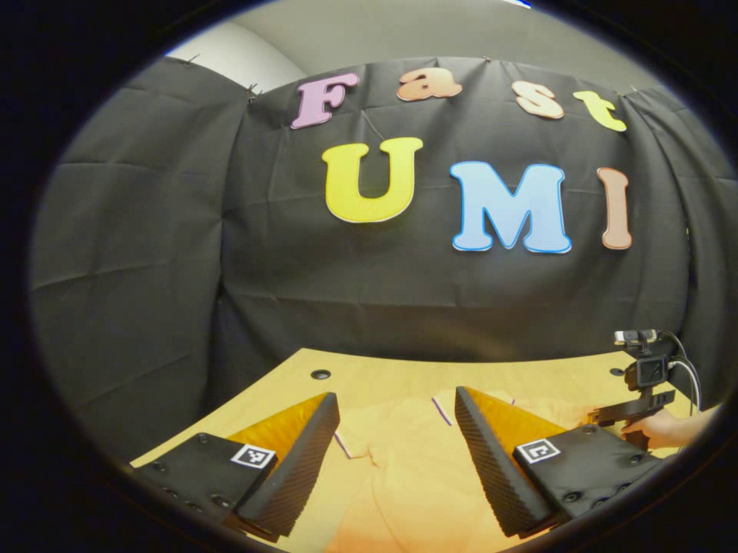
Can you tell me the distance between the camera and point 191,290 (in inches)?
32.71

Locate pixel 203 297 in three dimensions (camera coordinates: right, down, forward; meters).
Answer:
(-0.716, 0.096, 0.881)

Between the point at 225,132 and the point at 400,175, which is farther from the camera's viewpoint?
the point at 225,132

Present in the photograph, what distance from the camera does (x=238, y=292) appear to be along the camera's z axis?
3.161ft

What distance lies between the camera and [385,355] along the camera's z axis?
79.2cm

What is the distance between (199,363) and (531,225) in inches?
54.01

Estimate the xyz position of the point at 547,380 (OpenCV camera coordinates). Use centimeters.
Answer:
(47.7, 32.2, 47.9)

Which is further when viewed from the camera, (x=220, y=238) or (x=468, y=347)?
(x=220, y=238)

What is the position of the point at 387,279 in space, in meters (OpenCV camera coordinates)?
(0.056, 0.012, 0.769)

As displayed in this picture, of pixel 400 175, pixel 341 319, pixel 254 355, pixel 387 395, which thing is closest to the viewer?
pixel 387 395

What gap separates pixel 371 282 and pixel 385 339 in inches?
8.60

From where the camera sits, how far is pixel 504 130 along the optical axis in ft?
1.948

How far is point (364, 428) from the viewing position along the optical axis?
0.405 metres

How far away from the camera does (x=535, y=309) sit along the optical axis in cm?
62.5

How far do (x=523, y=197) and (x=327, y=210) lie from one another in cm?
64.2

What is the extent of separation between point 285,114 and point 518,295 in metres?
1.278

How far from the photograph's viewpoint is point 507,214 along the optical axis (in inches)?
24.73

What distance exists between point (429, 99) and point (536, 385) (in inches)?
43.93

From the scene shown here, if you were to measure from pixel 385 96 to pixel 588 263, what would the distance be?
1.006 m

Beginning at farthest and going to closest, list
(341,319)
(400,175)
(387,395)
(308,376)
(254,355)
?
(254,355), (341,319), (400,175), (308,376), (387,395)

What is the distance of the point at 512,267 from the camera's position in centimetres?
64.1

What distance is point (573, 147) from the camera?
1.665 feet

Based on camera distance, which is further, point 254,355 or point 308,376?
point 254,355
